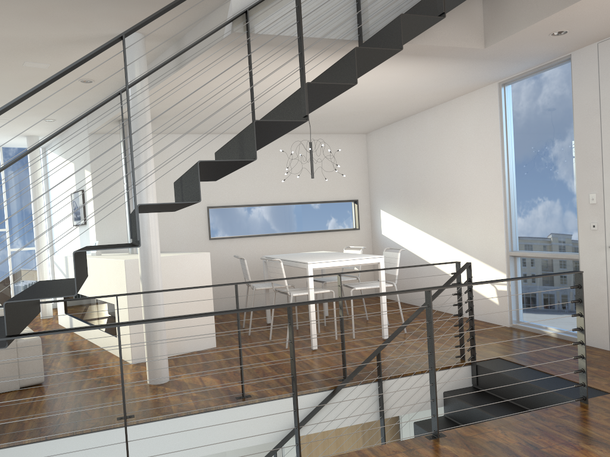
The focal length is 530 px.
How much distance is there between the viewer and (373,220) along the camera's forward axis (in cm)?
710

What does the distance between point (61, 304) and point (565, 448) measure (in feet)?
18.6

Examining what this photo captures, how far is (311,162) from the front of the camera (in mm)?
5105

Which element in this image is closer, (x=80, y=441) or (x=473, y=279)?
(x=80, y=441)

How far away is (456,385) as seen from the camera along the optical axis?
145 inches

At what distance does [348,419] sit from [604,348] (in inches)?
78.0

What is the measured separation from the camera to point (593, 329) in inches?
154

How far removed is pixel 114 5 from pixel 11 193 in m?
5.57

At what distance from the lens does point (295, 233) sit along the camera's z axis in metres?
6.79

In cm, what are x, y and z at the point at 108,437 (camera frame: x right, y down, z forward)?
(-108, 107, 291)

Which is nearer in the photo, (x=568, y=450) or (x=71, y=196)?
(x=568, y=450)

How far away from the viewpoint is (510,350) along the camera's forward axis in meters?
3.98

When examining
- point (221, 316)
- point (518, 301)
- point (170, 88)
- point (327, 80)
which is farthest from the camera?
point (221, 316)

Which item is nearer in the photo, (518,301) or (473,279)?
(518,301)

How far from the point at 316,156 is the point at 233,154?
4.33 metres

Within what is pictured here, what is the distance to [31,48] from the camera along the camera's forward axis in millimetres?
3743

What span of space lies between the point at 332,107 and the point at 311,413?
3.18 meters

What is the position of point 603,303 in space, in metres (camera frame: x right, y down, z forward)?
(2.16, 0.44, 3.82)

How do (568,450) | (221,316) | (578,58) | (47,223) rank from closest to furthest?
(568,450), (578,58), (221,316), (47,223)

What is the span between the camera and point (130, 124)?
2.06m

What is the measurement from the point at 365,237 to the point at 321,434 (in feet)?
11.0

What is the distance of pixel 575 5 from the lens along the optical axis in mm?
3014

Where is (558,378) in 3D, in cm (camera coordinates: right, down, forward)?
(157, 84, 326)
